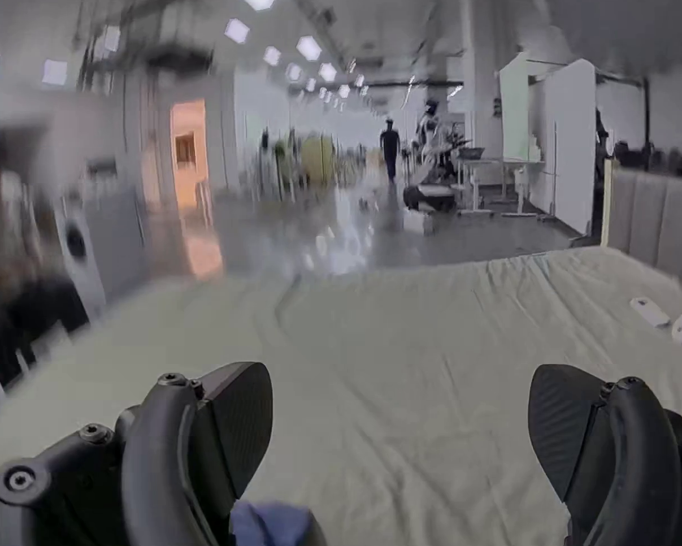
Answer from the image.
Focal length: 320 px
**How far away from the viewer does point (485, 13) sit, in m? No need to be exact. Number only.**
4.1

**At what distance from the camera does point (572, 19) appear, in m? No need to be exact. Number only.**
0.8

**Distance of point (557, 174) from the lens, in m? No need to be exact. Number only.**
2.9

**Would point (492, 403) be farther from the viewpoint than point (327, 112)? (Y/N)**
N

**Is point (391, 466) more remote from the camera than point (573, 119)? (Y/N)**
N

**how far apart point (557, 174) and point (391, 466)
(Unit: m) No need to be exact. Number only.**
3.6

